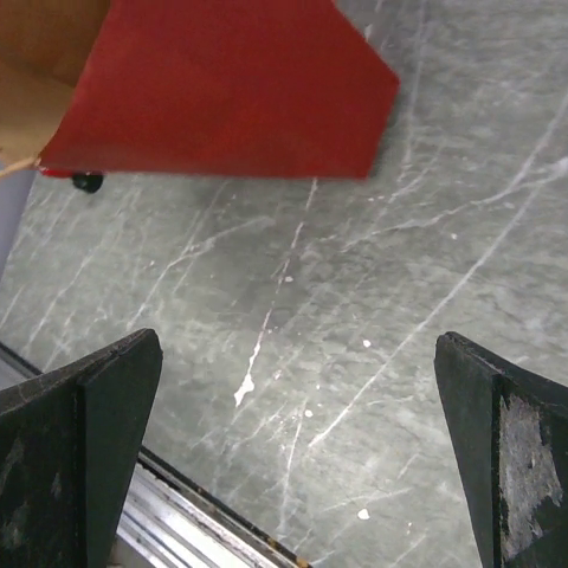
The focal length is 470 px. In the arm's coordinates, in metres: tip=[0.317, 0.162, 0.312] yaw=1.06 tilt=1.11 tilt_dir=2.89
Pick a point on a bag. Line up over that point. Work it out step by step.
Bag: at (224, 88)
Where the gripper would land: (464, 349)
Gap right in the image ≈ -0.107 m
Gap up in the image ≈ 0.165 m
Image right, in the arm's axes = (cos(yaw), sin(yaw)) = (cos(1.06), sin(1.06)) = (0.489, 0.872)
Image up, in the arm's axes = (-sin(yaw), cos(yaw)) = (-0.872, 0.489)
Move = gap right × image right + gap up × image up = -0.107 × (0.489, 0.872) + 0.165 × (-0.872, 0.489) = (-0.196, -0.013) m
Target = tip + move = (0.317, 0.162) + (-0.196, -0.013) = (0.121, 0.149) m
Length of the move = √((-0.196)² + (-0.013)²) = 0.196 m
Lined up already (within 0.02 m)? 0.196 ≥ 0.02, so no
